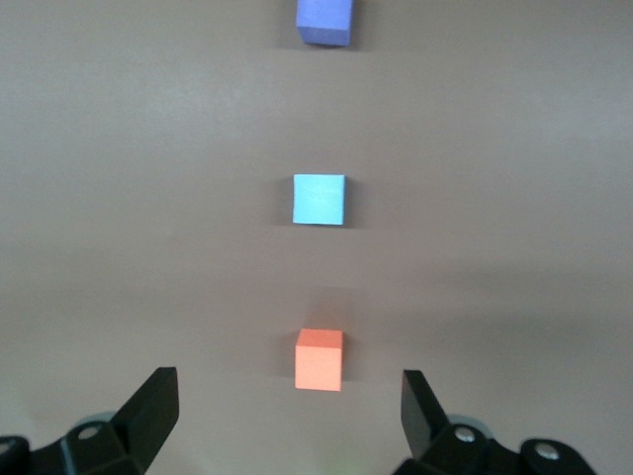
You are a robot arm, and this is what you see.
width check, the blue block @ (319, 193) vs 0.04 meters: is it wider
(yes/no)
yes
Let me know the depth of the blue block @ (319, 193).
0.467 meters
